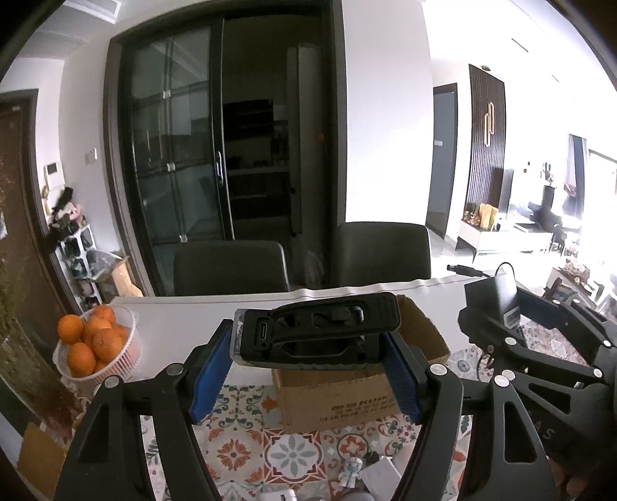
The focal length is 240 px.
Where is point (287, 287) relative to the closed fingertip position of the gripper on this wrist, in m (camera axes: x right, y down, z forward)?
(-0.054, 0.040, 0.555)

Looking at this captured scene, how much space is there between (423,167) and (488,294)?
1.514m

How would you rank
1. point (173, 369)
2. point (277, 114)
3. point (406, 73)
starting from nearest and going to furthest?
point (173, 369) → point (406, 73) → point (277, 114)

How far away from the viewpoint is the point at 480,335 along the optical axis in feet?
0.356

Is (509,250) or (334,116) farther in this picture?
(509,250)

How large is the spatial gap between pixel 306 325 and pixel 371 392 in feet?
0.751

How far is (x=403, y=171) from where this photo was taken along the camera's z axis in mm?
1331

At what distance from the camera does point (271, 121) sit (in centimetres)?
139.1

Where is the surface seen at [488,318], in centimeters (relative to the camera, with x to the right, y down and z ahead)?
(10.6, 3.3, 10.4)

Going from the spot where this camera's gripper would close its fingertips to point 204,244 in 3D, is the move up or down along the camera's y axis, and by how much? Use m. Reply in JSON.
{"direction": "up", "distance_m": 0.090}

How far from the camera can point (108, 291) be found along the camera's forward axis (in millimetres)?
1293

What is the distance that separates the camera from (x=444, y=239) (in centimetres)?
281.1

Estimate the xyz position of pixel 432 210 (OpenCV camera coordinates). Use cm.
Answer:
(205.6, -83.9, 338.1)

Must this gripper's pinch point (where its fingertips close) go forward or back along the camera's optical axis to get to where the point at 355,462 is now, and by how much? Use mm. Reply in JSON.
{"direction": "forward", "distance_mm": 107}

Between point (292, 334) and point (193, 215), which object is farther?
point (193, 215)

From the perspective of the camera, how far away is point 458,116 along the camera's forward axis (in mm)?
1998

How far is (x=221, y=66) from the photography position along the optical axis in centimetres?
98.7

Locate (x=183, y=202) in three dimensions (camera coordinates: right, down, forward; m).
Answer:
(-0.809, -0.398, 1.391)

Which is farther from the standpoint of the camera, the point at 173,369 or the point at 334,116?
the point at 334,116

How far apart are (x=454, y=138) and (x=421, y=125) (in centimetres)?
163.7

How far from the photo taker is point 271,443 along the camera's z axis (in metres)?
0.287

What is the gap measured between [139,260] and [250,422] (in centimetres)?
165.1

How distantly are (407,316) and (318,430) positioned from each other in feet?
0.801

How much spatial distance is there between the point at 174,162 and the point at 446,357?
5.341 ft

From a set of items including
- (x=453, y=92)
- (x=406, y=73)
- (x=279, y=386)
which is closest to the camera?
(x=279, y=386)

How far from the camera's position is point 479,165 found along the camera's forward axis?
2039mm

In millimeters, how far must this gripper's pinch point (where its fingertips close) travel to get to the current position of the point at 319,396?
166
